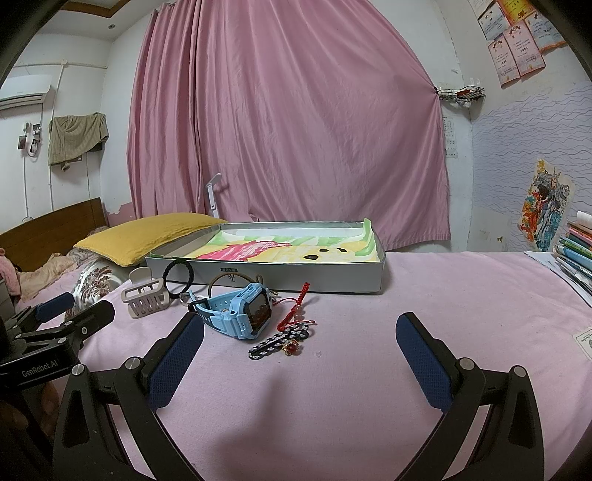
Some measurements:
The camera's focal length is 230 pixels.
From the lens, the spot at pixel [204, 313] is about 19.2 cm away.
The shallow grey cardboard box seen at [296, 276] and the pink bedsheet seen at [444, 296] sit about 17.8 cm from each other.
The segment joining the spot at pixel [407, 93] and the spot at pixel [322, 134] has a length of 60.6 cm.
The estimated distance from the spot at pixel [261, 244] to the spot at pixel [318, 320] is 26.4 cm.
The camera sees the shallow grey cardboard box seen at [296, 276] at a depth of 25.1 cm.
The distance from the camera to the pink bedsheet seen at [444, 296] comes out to 22.4 cm.
